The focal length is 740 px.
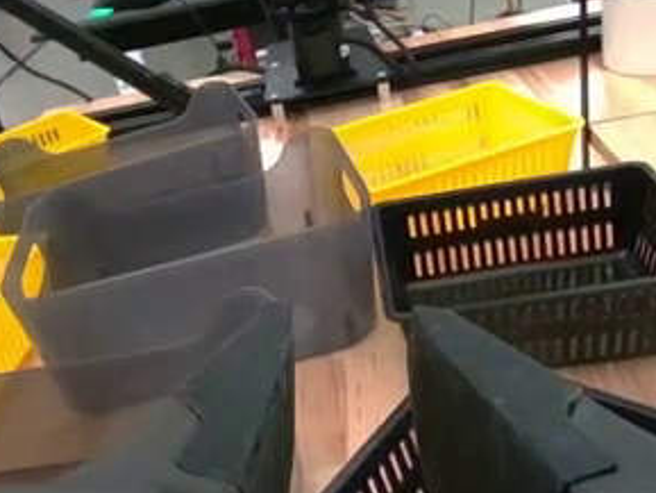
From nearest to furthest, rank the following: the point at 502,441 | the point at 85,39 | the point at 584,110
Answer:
the point at 502,441, the point at 584,110, the point at 85,39

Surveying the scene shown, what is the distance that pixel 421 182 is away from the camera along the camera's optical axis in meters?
0.445

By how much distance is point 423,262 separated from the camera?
1.435 ft

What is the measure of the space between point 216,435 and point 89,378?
0.311 meters

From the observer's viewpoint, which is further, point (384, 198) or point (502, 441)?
point (384, 198)

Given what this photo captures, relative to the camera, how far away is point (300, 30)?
2.317ft

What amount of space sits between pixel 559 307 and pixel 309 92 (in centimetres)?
43.3

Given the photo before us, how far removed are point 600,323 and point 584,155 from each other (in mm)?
183

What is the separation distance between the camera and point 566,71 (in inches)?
27.15

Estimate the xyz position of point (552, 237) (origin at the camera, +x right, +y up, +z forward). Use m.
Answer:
(0.130, 0.006, 0.434)

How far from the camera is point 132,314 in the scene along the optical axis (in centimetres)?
34.8

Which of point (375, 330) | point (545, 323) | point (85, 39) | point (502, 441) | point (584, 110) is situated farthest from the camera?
point (85, 39)

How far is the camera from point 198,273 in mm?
347

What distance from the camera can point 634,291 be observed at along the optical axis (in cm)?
33.3

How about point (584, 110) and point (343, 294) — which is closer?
point (343, 294)

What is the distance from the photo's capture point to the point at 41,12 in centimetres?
68.0

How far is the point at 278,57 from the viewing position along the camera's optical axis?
80.0cm

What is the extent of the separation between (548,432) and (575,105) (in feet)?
1.954

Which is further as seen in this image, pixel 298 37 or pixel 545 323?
pixel 298 37

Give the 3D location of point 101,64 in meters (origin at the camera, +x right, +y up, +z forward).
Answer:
(-0.225, 0.180, 0.708)

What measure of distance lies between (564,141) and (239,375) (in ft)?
1.390

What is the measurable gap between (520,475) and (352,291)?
0.313m

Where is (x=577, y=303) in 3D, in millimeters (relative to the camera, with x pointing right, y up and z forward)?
(111, -25, 336)
